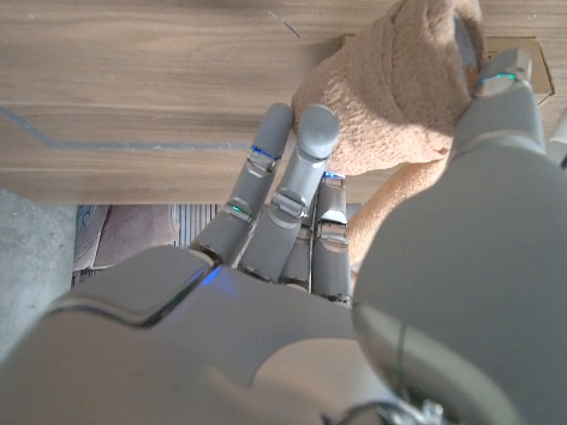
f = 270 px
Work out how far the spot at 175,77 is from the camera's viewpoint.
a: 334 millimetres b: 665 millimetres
a
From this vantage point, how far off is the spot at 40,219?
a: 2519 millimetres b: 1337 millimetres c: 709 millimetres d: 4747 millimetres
c
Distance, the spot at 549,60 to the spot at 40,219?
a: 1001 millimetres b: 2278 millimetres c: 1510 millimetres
a
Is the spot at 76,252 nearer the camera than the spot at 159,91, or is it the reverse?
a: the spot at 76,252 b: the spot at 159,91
b
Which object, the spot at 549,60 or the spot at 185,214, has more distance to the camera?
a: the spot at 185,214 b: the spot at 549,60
a
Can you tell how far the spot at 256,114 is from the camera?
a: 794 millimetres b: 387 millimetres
b
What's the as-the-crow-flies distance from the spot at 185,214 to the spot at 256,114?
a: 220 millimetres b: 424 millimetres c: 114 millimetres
b
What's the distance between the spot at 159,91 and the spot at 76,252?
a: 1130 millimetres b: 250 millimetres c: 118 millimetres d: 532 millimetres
d
